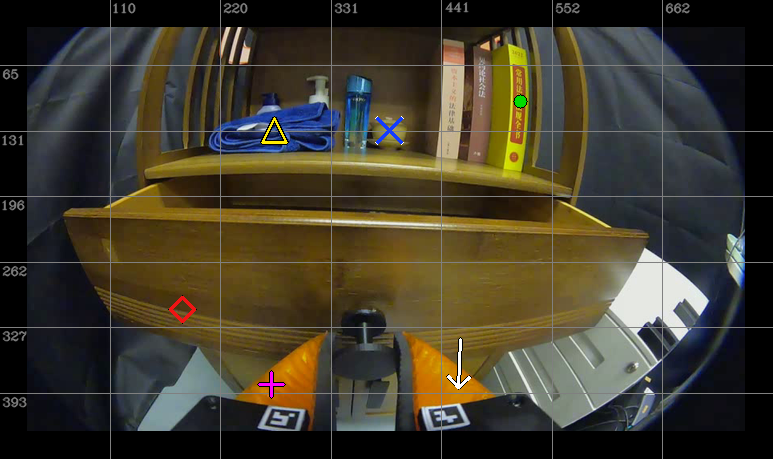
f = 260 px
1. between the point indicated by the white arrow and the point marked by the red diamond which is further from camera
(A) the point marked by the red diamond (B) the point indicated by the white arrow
A
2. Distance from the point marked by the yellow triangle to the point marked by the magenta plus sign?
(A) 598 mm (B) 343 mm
B
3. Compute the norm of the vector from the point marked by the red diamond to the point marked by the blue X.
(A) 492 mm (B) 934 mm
A
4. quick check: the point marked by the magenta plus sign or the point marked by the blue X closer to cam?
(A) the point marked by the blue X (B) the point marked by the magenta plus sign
B
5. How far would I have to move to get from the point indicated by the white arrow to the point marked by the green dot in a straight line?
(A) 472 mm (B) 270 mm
A
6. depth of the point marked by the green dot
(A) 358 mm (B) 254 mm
A
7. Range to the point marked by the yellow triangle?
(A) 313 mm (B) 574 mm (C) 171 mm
A
